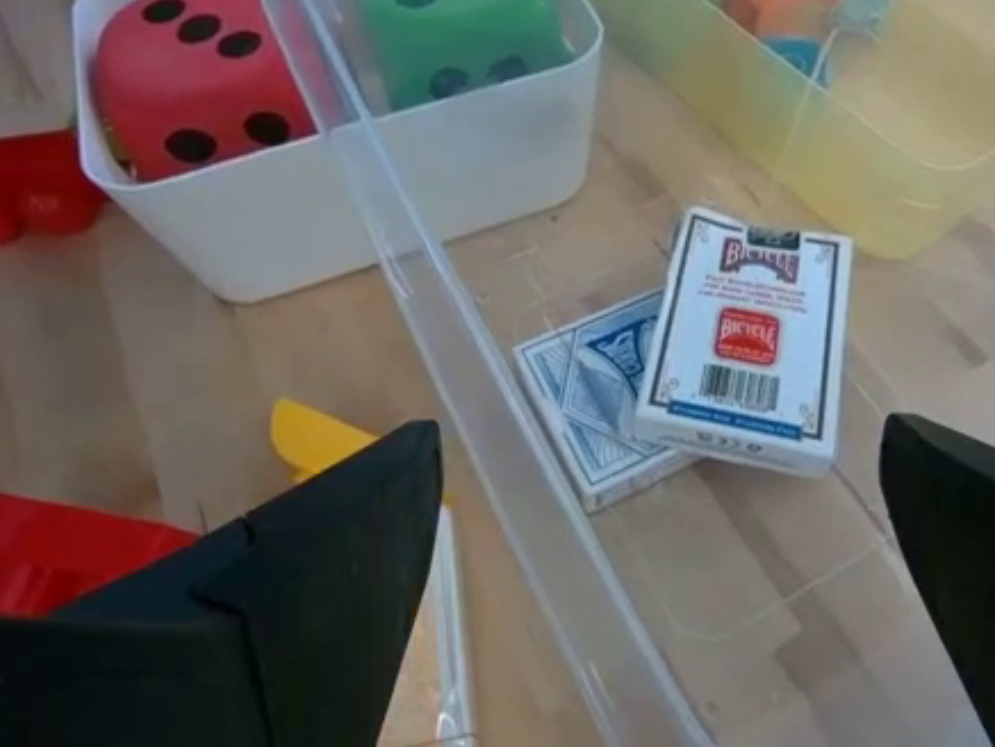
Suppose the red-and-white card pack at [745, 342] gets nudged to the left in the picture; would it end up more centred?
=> yes
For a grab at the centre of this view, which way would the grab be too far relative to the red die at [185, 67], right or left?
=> right
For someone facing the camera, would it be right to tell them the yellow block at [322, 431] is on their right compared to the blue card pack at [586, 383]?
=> yes
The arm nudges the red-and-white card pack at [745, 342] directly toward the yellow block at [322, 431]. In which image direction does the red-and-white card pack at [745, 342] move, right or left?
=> left
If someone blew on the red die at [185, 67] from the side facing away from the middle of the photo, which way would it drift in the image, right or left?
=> right
